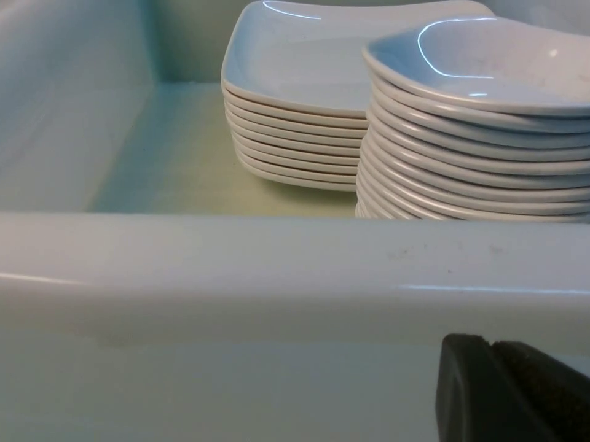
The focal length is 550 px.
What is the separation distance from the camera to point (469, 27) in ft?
1.002

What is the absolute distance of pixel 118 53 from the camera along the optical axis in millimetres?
464

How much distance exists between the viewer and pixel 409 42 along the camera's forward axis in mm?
293

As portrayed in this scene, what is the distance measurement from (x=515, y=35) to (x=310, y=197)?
0.175 meters

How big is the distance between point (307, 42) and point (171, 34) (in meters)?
0.153

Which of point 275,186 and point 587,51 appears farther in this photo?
point 275,186

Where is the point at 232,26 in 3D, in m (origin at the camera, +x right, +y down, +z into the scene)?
(-0.062, -0.192, 0.549)

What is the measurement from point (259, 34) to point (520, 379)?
44.3cm

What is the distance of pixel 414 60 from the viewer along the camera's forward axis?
291 millimetres

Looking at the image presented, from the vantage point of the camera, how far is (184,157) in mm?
470

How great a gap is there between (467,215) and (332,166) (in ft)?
0.499

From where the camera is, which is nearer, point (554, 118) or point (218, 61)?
point (554, 118)

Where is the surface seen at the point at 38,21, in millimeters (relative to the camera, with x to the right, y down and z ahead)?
(-155, -121, 334)

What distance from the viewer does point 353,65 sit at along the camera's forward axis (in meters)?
0.446

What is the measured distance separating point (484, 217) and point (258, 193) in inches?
8.51

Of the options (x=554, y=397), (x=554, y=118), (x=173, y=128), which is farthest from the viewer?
(x=173, y=128)

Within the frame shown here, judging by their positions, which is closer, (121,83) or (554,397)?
(554,397)

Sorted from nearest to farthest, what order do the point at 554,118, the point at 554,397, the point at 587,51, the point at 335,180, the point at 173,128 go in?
the point at 554,397 < the point at 554,118 < the point at 587,51 < the point at 335,180 < the point at 173,128

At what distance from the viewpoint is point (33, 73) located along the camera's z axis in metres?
0.328

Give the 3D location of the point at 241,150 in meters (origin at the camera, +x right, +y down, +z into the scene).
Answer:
(-0.038, -0.050, 0.394)

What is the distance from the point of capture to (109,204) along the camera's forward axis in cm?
41.0

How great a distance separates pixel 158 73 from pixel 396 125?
0.393 meters

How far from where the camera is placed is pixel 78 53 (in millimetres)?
390
